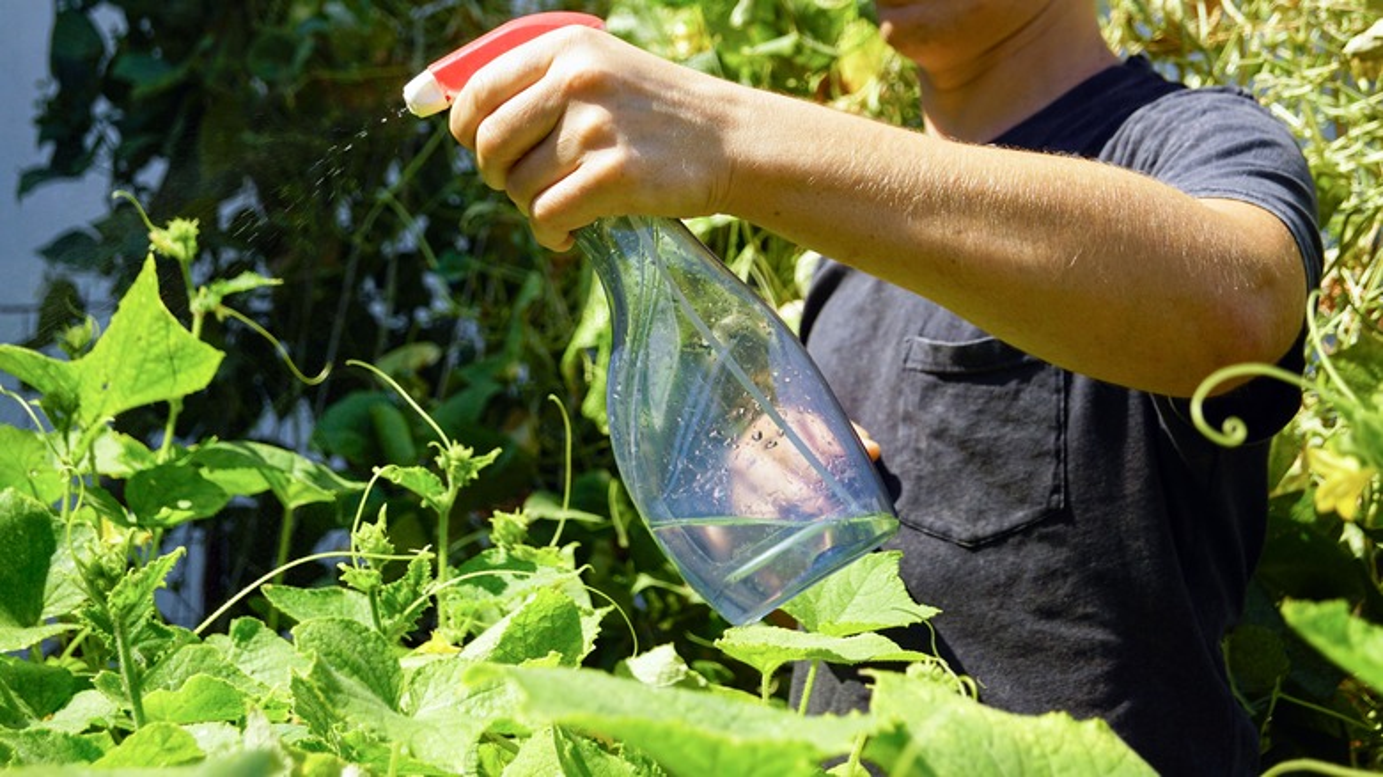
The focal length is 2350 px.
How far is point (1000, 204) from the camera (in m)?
1.00
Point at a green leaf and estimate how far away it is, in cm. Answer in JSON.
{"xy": [809, 648], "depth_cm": 84.2}
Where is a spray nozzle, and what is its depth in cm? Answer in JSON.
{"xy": [479, 55], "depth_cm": 99.0}
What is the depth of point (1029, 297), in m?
1.01
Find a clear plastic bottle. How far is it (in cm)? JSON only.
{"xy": [713, 401], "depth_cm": 104.2}
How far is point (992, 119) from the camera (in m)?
1.45
